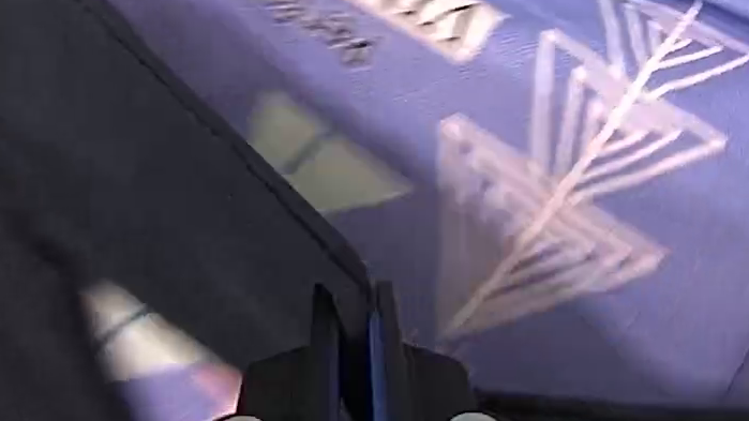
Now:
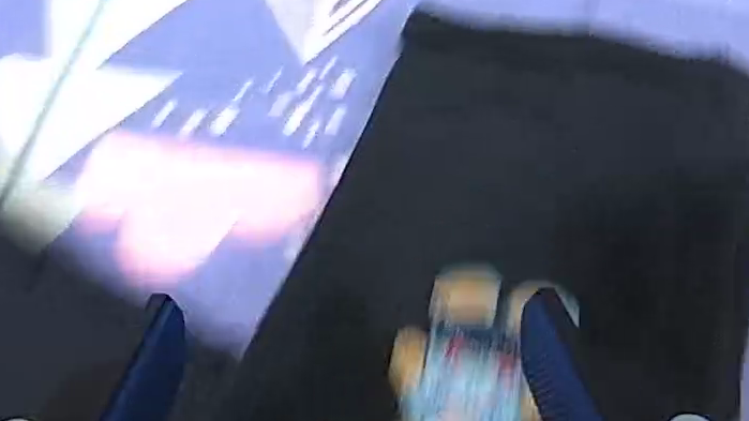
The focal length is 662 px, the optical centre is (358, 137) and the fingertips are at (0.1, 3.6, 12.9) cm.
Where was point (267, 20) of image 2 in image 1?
[431, 273]
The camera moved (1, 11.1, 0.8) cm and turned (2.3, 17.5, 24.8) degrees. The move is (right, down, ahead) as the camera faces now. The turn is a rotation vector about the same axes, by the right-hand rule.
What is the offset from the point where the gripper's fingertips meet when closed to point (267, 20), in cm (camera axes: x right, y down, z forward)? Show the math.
Match in image 1: (431, 273)
Lens distortion: small
With the camera's turn undone = (431, 273) rotated by (-2.3, -17.5, -24.8) degrees = (290, 300)
Shift in y = 300 - 20 = 280 px
Pixels from centre = 300 - 137 = 163 px
Depth = (focal length * move down - pixels from centre * move ahead) / shift = (662 * 11.1 - 163 * 0.8) / 280 = (7348.2 - 130.4) / 280 = 7217.8 / 280 = 25.8 cm
Right of the camera = (x - centre x) * depth / focal length = (267 - 358) * 25.8 / 662 = -3.5 cm
Down from the camera = (y - centre y) * depth / focal length = (20 - 137) * 25.8 / 662 = -4.6 cm
From the fingertips = (right, down, depth) - fingertips = (-3.5, -4.6, 25.8) - (0.1, 3.6, 12.9) = (-3.6, -8.2, 12.9) cm
Would the fingertips close on that exact spot? no
